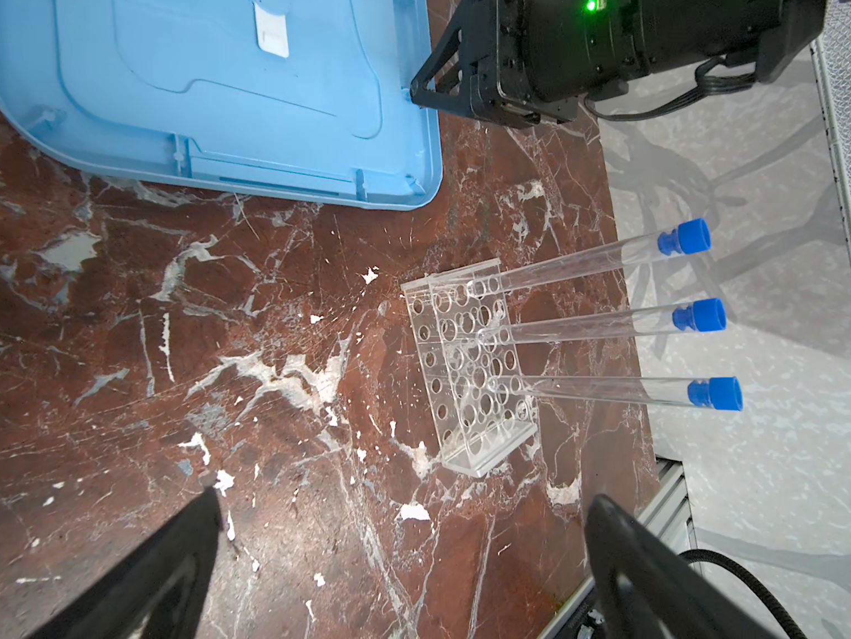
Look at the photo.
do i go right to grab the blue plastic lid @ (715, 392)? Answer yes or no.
Yes
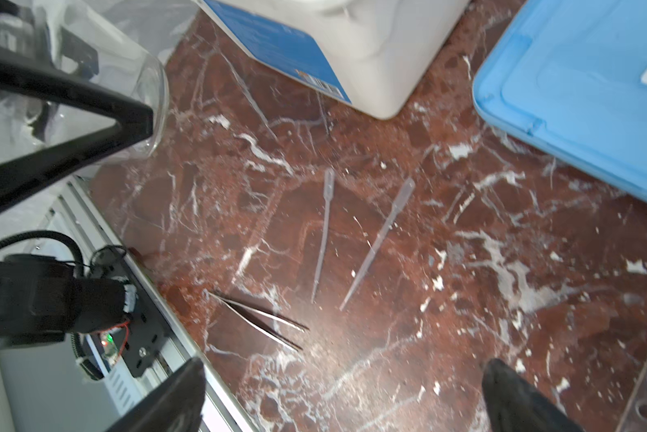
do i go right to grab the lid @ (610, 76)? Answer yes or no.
Yes
